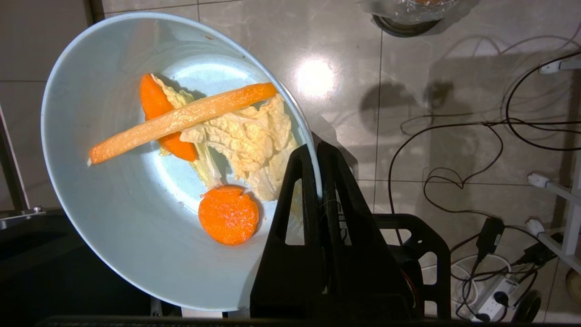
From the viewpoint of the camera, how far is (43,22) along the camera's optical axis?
2.770 feet

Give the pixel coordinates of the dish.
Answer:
[113, 218]

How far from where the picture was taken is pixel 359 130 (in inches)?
39.04

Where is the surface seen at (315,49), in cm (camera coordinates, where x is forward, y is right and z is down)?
(95.5, 7.8, -38.1)

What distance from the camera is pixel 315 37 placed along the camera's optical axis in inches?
37.19

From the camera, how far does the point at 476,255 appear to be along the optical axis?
40.33 inches

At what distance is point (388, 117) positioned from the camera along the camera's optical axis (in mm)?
963

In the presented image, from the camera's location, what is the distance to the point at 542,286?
3.336ft

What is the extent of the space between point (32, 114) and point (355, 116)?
0.96 meters

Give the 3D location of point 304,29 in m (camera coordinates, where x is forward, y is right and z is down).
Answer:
(0.945, 0.043, -0.445)

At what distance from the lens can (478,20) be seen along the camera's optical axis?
844 mm

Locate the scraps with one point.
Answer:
(204,136)

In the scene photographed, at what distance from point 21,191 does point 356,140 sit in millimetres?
997

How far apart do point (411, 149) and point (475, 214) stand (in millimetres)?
315

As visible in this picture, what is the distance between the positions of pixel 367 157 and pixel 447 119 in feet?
0.91

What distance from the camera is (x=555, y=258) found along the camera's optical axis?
3.234 feet
